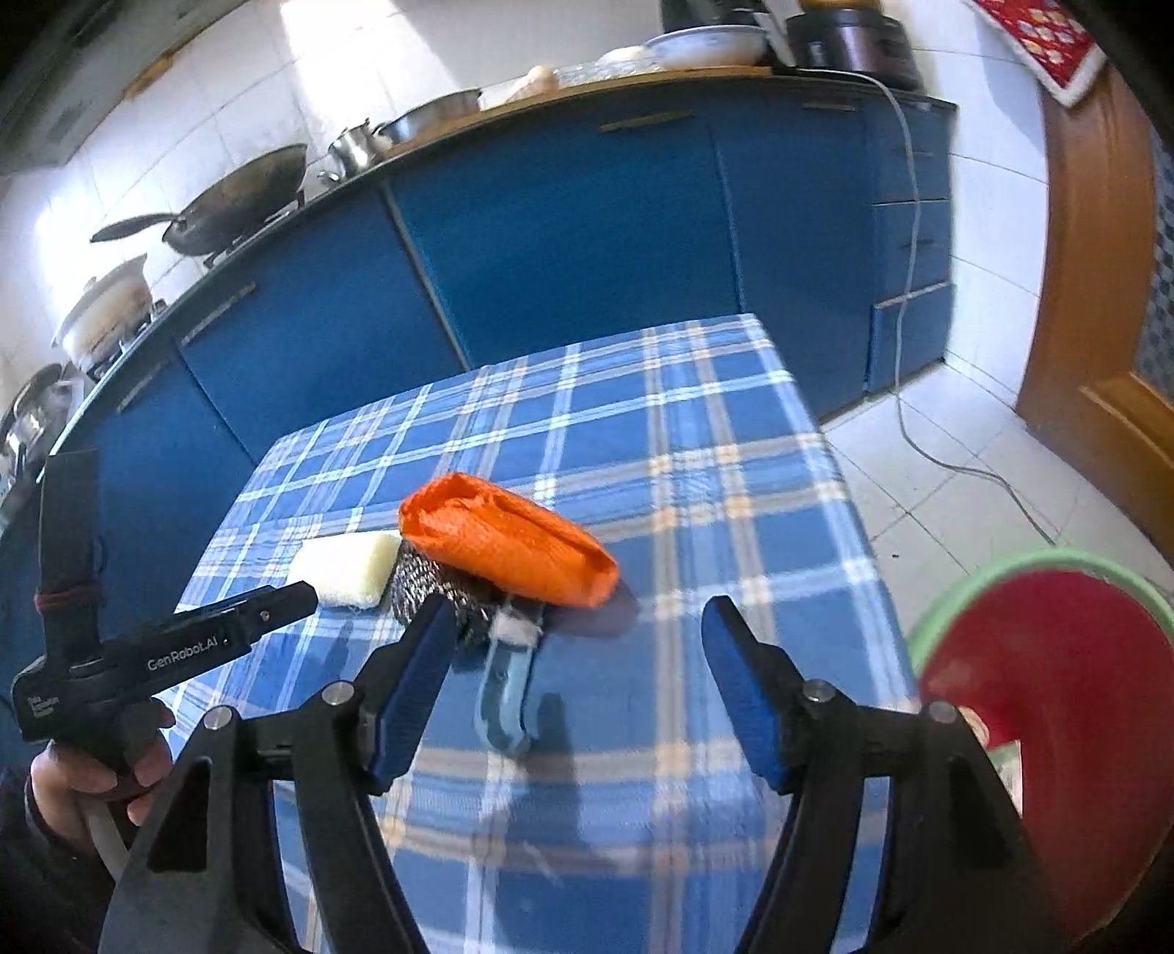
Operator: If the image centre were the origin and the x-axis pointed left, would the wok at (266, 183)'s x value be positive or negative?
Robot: positive
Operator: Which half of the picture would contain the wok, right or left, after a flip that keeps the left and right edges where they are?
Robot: left
